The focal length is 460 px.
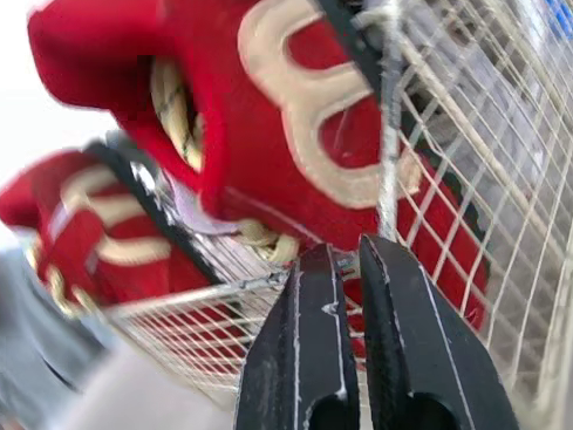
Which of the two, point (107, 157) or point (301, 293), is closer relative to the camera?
point (301, 293)

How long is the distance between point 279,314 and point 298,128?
54 millimetres

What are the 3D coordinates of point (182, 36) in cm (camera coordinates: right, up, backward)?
(-2.4, 4.2, -10.7)

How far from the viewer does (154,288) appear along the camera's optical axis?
0.24 m

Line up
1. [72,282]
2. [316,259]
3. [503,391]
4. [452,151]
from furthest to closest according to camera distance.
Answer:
[72,282], [452,151], [316,259], [503,391]

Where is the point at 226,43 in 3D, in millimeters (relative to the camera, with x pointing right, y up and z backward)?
(-14, 41, -109)

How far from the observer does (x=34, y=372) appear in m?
0.96

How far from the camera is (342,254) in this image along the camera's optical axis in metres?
0.11

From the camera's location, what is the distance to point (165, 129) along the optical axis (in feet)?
0.43

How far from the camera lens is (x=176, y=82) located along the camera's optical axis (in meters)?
0.12

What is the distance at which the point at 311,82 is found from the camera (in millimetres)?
113

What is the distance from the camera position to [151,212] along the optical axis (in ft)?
0.83

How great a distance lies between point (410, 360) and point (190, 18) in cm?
8.9

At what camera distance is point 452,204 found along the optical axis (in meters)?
0.12

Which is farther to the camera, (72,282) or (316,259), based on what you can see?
(72,282)

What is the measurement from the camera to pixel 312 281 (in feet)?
0.25

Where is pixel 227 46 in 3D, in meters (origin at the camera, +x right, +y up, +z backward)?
(-0.014, 0.040, -0.109)

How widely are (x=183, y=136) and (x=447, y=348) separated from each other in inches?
3.53

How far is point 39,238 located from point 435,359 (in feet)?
0.80

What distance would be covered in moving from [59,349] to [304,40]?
1027 mm

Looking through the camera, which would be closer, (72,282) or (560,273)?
(560,273)

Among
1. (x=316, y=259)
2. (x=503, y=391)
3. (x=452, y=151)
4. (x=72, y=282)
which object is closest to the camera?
(x=503, y=391)
